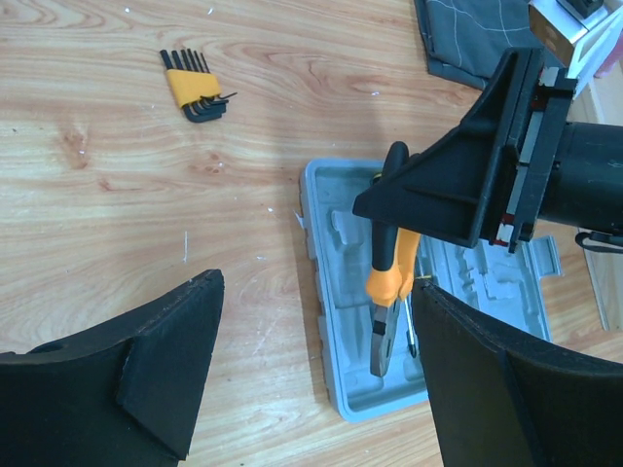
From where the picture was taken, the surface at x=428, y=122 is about 400mm away.
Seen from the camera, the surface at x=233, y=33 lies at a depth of 319mm.
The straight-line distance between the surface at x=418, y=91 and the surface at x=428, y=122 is 35mm.
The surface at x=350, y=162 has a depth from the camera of 315mm.
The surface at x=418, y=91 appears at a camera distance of 403mm.
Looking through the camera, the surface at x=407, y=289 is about 263mm away.
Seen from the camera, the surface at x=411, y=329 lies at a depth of 316mm.
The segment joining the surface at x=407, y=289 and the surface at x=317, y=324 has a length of 79mm.
